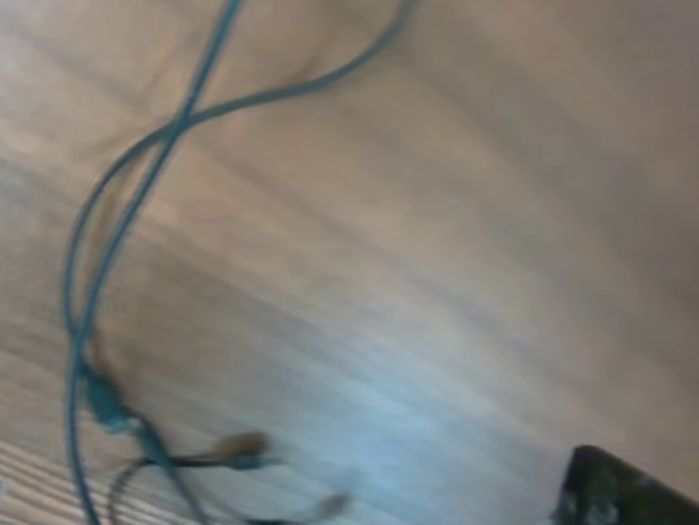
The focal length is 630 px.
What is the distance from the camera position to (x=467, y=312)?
0.403m

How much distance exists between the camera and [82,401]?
0.990ft

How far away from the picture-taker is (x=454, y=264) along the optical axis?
0.393 metres

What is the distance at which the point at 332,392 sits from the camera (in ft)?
1.203

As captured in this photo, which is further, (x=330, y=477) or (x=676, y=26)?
(x=676, y=26)

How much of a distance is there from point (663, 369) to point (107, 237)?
16.19 inches

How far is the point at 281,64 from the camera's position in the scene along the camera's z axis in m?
0.325

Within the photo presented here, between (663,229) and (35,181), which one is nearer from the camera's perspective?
(35,181)

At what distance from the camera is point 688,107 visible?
467 millimetres

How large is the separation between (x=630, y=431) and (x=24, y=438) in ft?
1.358

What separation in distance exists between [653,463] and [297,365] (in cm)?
31.4

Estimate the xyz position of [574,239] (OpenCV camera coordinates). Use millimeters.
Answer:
(147, -16, 435)

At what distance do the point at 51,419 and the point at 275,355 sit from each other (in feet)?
0.394

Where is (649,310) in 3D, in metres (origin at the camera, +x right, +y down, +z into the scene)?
(0.215, 0.035, 0.478)

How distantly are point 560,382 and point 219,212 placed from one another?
0.880 ft

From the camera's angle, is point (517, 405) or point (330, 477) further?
point (517, 405)

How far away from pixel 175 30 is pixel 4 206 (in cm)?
11.7

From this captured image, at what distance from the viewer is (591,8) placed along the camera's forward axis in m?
0.414

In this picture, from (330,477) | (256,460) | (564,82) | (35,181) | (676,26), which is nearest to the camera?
(35,181)

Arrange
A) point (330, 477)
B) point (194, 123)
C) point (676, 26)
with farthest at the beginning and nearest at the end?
point (676, 26) → point (330, 477) → point (194, 123)

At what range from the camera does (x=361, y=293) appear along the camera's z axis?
366 mm

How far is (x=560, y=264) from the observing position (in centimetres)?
43.2

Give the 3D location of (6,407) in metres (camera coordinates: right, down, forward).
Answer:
(-0.165, 0.070, 0.286)
